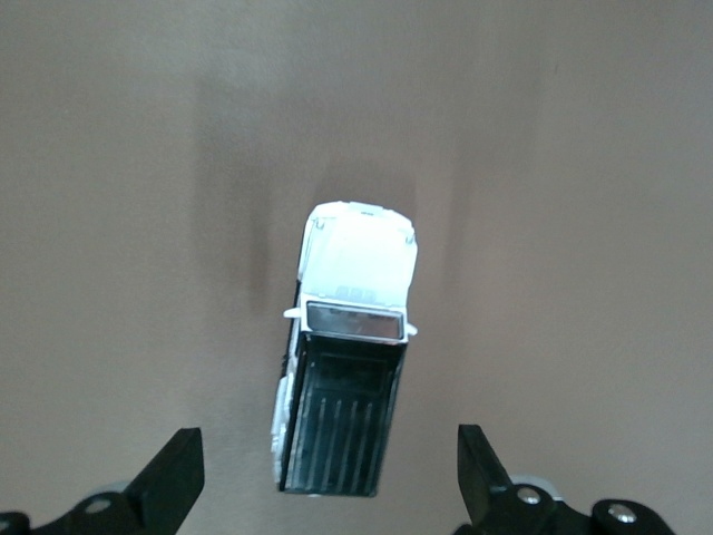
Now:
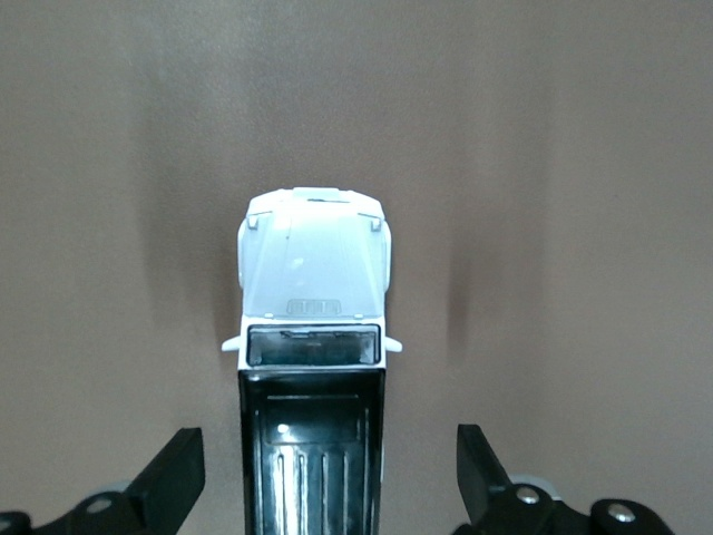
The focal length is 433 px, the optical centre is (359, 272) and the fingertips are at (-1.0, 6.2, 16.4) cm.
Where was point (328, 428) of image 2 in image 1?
[360, 383]
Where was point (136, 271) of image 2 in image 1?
[190, 250]
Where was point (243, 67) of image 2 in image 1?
[298, 95]
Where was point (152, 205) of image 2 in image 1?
[210, 198]
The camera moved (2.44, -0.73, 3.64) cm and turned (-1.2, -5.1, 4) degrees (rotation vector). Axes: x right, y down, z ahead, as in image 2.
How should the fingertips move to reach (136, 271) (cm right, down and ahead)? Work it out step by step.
In image 1: (190, 250)
Lens distortion: small
Corrected for the turn = (190, 250) rotated by (1.2, 5.1, -4) degrees = (231, 252)
Parallax in x = 231 − 136 = 95 px
Pixels from centre = 231 − 359 = -128 px
Depth = (focal length × move right − pixels from centre × move ahead) ÷ parallax = (433 × 2.44 − (-128) × 3.64) ÷ 95 = (1056.52 − (-465.92)) ÷ 95 = 1522.44 ÷ 95 = 16.0 cm
Right of the camera = (x − centre x) × depth ÷ focal length = (136 − 359) × 16.0 ÷ 433 = -8.2 cm
Down from the camera = (y − centre y) × depth ÷ focal length = (271 − 272) × 16.0 ÷ 433 = 0.0 cm
Offset = (right, down, depth) − fingertips = (-8.2, 0.0, 16.0) − (-1.0, 6.2, 16.4) = (-7.2, -6.2, -0.4) cm
If I closed now, would that point be between the fingertips? no
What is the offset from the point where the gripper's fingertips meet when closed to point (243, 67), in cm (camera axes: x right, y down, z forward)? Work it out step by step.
In image 1: (298, 95)
Lens distortion: small
Corrected for the turn = (298, 95) rotated by (1.2, 5.1, -4) degrees = (324, 89)
Parallax in x = 324 − 243 = 81 px
Pixels from centre = 324 − 359 = -35 px
Depth = (focal length × move right − pixels from centre × move ahead) ÷ parallax = (433 × 2.44 − (-35) × 3.64) ÷ 81 = (1056.52 − (-127.4)) ÷ 81 = 1183.92 ÷ 81 = 14.6 cm
Right of the camera = (x − centre x) × depth ÷ focal length = (243 − 359) × 14.6 ÷ 433 = -3.9 cm
Down from the camera = (y − centre y) × depth ÷ focal length = (67 − 272) × 14.6 ÷ 433 = -6.9 cm
Offset = (right, down, depth) − fingertips = (-3.9, -6.9, 14.6) − (-1.0, 6.2, 16.4) = (-2.9, -13.1, -1.8) cm
If I closed now, would that point be between the fingertips? no
